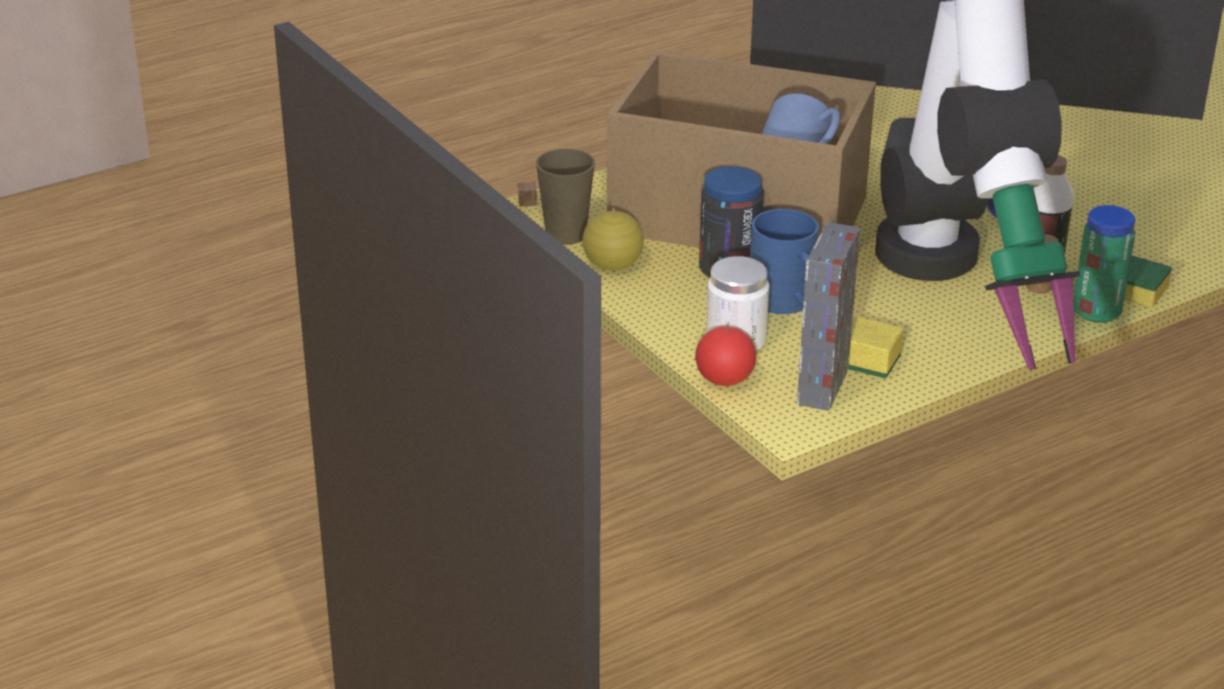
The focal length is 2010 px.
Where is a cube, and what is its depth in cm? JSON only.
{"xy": [527, 194], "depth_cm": 265.4}
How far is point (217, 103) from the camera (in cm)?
461.6
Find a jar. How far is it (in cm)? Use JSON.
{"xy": [1104, 263], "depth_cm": 238.0}
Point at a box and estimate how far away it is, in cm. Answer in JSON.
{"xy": [828, 316], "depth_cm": 220.4}
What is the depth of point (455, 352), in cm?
220.3
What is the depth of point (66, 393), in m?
3.63
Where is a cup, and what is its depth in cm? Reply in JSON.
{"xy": [566, 192], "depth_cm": 252.8}
